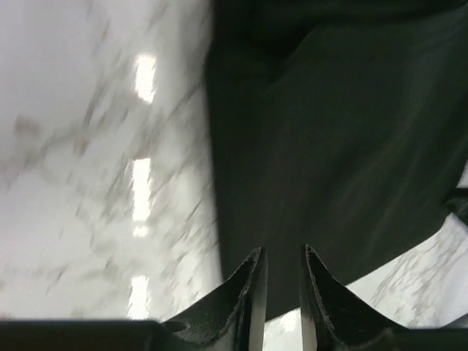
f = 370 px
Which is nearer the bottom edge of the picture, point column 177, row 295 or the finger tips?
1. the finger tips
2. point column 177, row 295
2. point column 177, row 295
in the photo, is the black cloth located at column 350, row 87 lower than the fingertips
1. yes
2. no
2. no
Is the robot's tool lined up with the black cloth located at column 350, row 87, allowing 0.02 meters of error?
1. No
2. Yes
1. No
